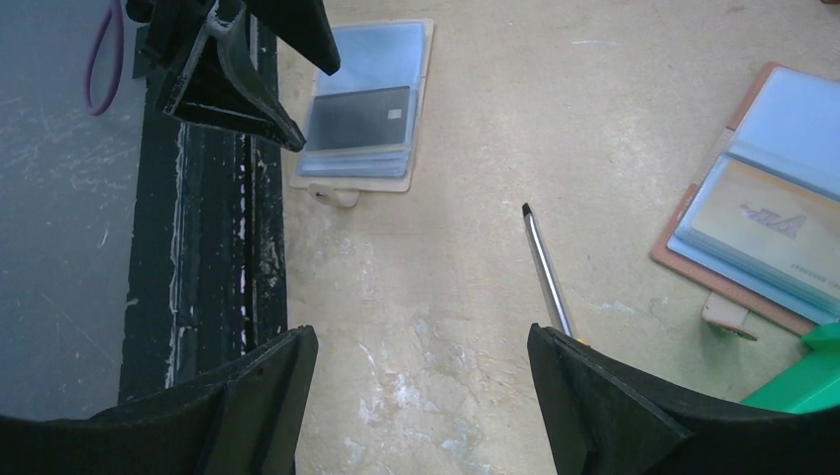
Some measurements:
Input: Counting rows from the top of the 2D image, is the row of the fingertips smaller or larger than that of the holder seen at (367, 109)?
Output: The row number is larger for the fingertips.
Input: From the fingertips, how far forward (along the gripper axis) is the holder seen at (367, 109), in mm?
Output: The holder seen at (367, 109): 233 mm.
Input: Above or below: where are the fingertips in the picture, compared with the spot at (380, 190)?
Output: The fingertips appear below the spot at (380, 190) in the picture.
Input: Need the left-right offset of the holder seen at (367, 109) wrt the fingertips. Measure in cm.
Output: Best guess: 4.6 cm left.
